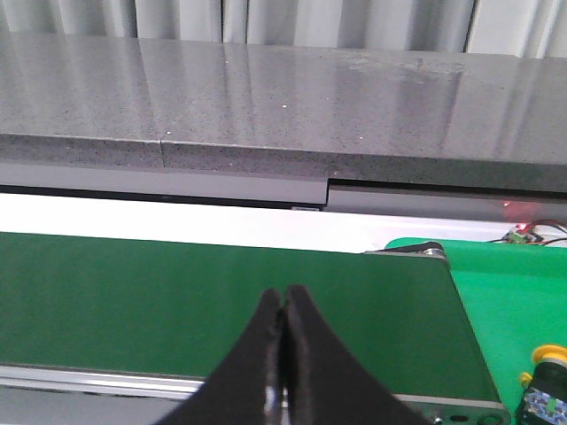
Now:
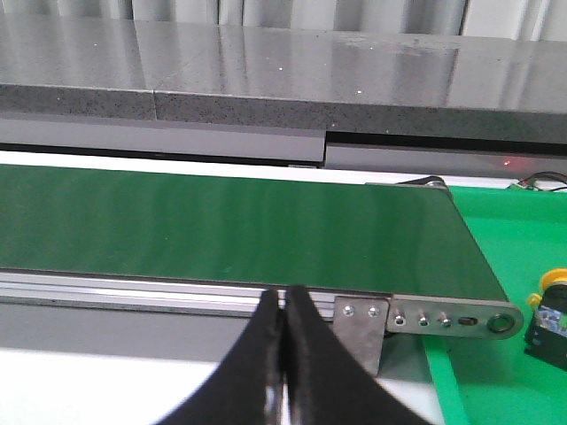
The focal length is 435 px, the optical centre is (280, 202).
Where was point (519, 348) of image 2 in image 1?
out of view
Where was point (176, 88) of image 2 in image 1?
[182, 136]
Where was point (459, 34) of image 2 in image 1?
[464, 48]
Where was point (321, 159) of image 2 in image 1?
[324, 201]
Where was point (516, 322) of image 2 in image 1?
[504, 420]
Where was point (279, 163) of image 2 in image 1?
[283, 205]
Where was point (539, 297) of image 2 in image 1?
[529, 376]
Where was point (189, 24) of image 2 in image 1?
[193, 43]
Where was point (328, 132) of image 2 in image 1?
[330, 179]
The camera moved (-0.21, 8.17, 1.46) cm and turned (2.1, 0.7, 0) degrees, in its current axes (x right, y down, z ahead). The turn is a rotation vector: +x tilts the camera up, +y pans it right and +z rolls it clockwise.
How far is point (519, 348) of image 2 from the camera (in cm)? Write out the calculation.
Same point in image 1: out of view, so can't triangulate
Estimated depth: about 33.1 cm
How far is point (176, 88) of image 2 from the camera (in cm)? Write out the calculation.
Same point in image 1: (182, 136)
Lens distortion: small
With the camera's turn undone = (182, 136) rotated by (-2.1, -0.7, 0) degrees = (177, 152)
Parallax in y = 152 - 88 = 64 px
Pixels from centre = 152 - 202 = -50 px
Depth = (focal length * move down - pixels from centre * move ahead) / parallax = (435 * 8.17 - (-50) * 1.46) / 64 = (3553.95 - (-73)) / 64 = 3626.95 / 64 = 56.7 cm
